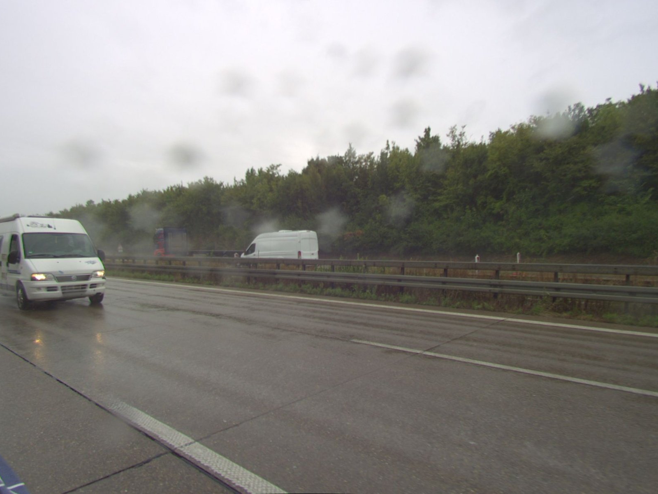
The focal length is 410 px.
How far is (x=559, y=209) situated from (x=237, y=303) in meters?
30.9

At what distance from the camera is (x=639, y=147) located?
31.5m

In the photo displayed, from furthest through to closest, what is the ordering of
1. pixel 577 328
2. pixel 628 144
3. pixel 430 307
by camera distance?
pixel 628 144
pixel 430 307
pixel 577 328

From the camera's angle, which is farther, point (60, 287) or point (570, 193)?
point (570, 193)

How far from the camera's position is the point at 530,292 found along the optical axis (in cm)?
973

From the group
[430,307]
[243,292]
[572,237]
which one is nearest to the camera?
[430,307]

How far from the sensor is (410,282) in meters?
11.7

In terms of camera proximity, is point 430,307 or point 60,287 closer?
point 430,307

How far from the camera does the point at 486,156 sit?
38.6 meters

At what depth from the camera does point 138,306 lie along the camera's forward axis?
11.1 m

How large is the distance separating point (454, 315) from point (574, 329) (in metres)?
2.35

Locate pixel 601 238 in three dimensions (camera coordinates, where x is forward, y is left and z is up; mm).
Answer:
(29940, -19094, 565)

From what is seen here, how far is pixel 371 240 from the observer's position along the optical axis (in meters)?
40.7

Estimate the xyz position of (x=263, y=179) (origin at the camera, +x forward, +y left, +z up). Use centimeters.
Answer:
(5566, 894, 899)

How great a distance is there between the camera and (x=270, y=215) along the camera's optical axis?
53.9 metres

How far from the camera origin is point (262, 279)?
1550cm

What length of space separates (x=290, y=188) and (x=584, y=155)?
31.6 metres

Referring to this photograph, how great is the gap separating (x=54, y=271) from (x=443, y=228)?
33333mm

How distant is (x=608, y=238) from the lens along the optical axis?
2961 centimetres

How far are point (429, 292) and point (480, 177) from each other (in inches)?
1106

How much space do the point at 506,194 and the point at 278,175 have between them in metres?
31.8

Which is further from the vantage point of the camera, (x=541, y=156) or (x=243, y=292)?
(x=541, y=156)

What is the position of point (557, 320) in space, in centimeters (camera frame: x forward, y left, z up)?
(906, -488, -152)
